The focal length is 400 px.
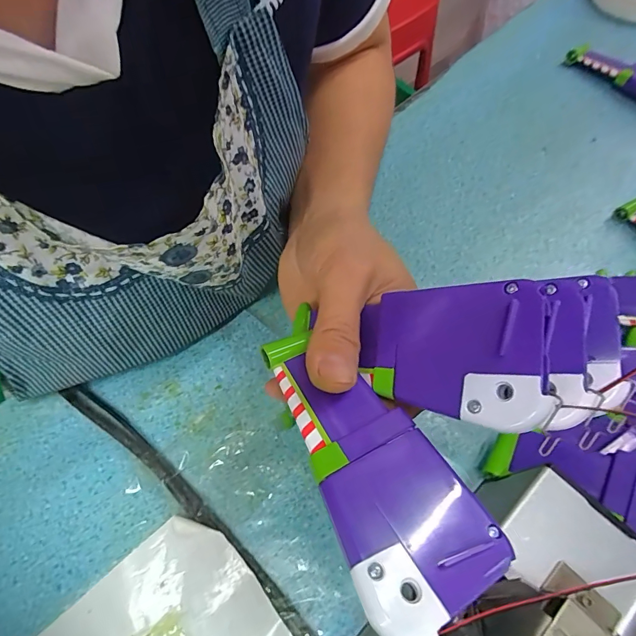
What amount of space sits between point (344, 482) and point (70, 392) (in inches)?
8.51

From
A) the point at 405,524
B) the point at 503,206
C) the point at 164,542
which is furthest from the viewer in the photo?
the point at 503,206

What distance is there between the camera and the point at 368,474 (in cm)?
14.0

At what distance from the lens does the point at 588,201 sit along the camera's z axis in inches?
13.71

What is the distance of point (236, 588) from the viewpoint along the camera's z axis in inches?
8.24

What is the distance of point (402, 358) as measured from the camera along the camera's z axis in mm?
161

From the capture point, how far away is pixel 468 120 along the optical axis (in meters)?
0.409

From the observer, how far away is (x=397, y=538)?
0.126 meters

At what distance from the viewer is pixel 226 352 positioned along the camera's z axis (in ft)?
0.932

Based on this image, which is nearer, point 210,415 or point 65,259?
point 65,259

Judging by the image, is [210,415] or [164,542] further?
[210,415]

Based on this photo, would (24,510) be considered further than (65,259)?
Yes

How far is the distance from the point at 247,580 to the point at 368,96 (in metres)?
0.328

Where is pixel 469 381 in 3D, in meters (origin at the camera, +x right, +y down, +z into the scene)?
(0.054, 0.023, 0.143)

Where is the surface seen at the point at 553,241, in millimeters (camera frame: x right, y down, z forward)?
(190, -59, 332)

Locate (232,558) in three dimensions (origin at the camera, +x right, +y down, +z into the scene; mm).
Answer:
(-48, 136, 215)

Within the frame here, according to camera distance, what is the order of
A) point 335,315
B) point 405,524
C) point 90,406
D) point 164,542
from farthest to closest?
point 90,406 → point 164,542 → point 335,315 → point 405,524

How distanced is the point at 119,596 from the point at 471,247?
337mm

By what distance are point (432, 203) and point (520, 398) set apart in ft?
0.836

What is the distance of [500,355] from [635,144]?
37.6cm

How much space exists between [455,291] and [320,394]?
0.217 feet

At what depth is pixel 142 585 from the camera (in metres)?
0.212

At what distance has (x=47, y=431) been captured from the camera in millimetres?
257
